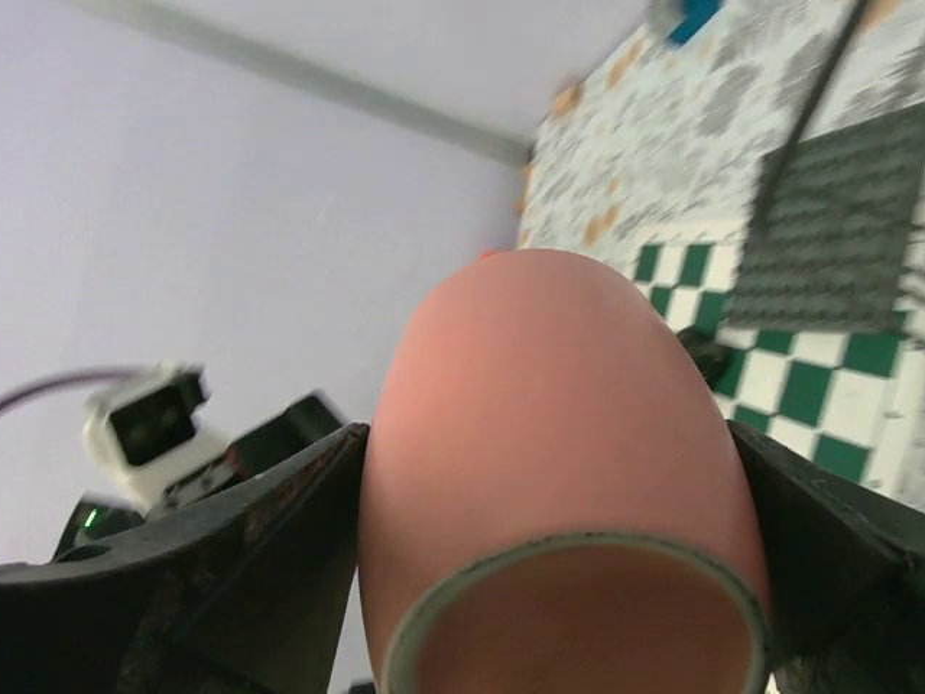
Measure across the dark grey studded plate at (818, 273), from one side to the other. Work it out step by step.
True size ≈ 12.6 cm
Edges: (804, 329), (852, 126)
Apparent size = √((852 − 804)² + (329 − 126)²) = 209 px
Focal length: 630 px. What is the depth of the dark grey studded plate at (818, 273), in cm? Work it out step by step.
Distance from the camera = focal length × true size / apparent size = 630 × 12.6 / 209 = 38.0 cm
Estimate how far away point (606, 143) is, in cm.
72.2
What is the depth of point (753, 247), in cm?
43.0
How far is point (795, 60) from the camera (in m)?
0.449
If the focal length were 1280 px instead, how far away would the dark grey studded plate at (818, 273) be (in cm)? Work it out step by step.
Distance from the camera = focal length × true size / apparent size = 1280 × 12.6 / 209 = 77.2 cm
